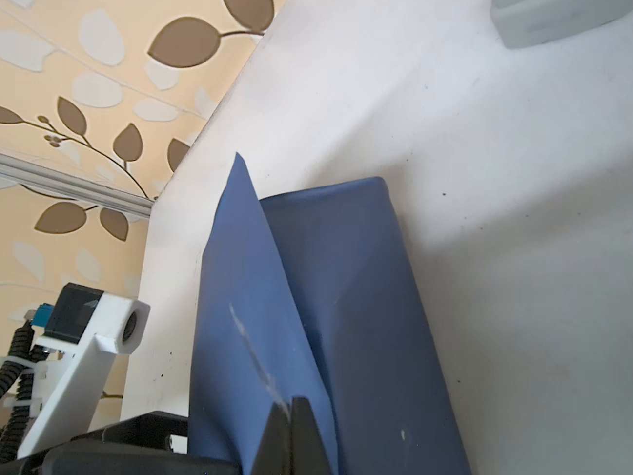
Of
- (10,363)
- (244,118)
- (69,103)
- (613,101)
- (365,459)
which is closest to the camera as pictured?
(365,459)

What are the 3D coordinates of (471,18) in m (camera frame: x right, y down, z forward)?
(0.091, -0.121, 0.198)

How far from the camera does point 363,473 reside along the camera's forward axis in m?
0.12

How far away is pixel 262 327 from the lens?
143 mm

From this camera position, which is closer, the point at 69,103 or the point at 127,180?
the point at 69,103

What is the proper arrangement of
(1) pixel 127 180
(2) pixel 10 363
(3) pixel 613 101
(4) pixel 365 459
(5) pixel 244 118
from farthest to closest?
(1) pixel 127 180
(5) pixel 244 118
(2) pixel 10 363
(3) pixel 613 101
(4) pixel 365 459

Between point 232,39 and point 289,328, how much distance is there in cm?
49.7

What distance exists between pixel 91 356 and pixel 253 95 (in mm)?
354

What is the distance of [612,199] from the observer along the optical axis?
13.3 centimetres

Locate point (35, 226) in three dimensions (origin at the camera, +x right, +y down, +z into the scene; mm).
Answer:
(-589, -22, 639)

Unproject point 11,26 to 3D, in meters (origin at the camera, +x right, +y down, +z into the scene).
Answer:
(-0.438, -0.283, 0.429)

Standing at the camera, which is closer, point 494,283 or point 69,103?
point 494,283

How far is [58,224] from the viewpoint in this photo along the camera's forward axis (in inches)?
26.36

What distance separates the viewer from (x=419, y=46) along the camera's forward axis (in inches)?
8.84

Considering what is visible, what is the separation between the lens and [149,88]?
0.54 meters

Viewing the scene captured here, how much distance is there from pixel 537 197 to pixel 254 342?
0.457 ft

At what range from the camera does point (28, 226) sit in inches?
24.81

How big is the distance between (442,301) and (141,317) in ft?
0.60

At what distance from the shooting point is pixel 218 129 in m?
0.51

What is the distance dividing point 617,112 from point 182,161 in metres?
0.64

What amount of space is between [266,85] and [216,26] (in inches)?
6.09

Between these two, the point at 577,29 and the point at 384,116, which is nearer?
the point at 577,29

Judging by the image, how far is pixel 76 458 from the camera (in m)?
0.13
